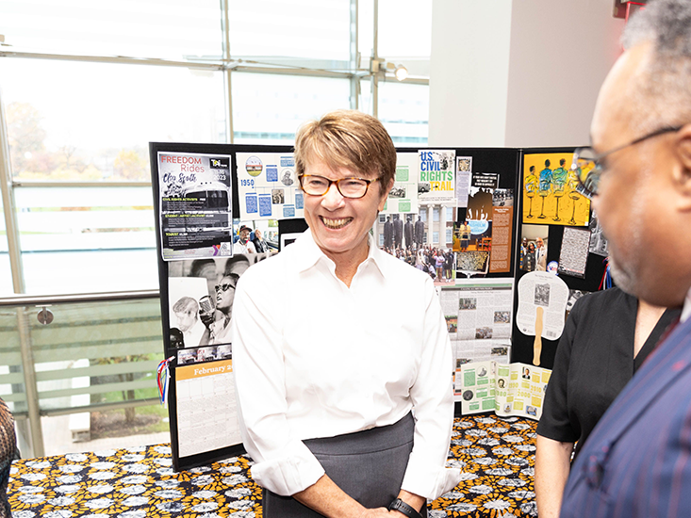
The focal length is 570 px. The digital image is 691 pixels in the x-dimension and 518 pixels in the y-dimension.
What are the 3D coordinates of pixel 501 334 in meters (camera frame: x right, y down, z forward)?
(0.80, 0.39, 2.89)

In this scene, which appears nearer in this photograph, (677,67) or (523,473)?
(677,67)

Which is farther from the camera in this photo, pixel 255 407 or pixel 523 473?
pixel 523 473

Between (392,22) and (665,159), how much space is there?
828cm

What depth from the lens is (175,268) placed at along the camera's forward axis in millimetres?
2403

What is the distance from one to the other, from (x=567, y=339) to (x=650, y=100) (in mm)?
1147

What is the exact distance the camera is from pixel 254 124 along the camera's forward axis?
8014 millimetres

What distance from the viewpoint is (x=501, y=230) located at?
281 cm

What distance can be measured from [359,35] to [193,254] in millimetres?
6644

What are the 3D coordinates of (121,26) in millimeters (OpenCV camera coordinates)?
(-2779, -2889, 7211)

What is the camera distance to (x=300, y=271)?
5.46 feet

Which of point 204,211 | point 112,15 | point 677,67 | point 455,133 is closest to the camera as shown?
point 677,67

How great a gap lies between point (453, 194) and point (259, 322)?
57.4 inches

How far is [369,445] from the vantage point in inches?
63.7

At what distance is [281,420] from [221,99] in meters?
6.89

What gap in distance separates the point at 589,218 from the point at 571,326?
1.02 meters

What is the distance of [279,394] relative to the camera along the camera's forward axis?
5.17 ft

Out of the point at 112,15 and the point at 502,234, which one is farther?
the point at 112,15

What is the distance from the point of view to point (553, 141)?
142 inches

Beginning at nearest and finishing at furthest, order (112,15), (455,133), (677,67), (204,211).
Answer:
(677,67)
(204,211)
(455,133)
(112,15)

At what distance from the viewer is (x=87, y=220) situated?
25.3 feet

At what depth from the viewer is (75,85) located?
7.20 meters

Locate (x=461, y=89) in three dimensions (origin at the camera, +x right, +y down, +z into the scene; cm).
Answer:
(78, -113, 379)
